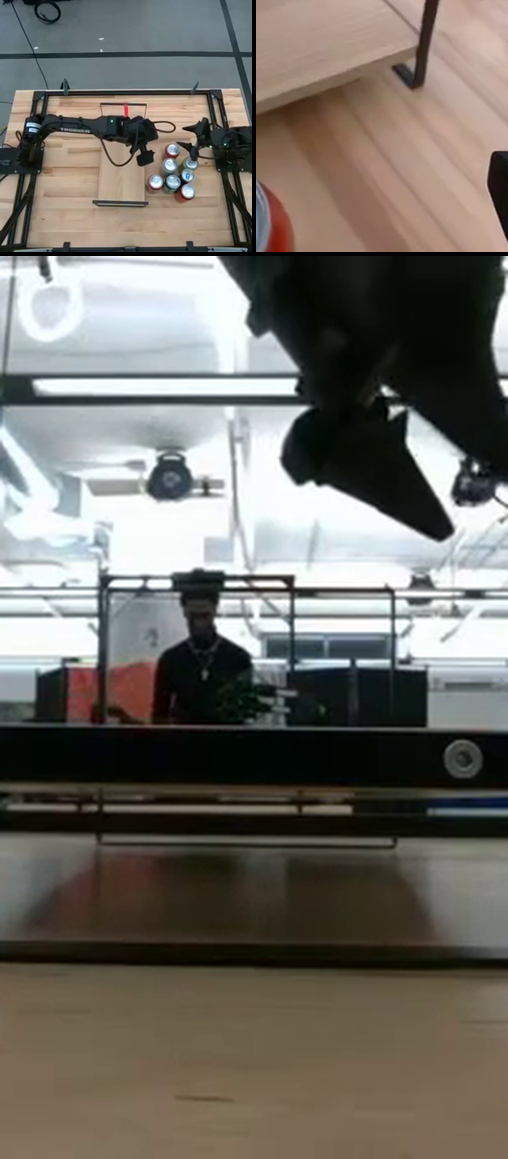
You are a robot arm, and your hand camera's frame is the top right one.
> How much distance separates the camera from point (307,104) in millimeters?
approximately 332 mm
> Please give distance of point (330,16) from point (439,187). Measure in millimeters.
approximately 156 mm
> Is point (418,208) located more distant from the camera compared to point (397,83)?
nope
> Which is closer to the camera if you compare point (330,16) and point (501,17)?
point (330,16)
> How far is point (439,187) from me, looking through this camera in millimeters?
approximately 293 mm
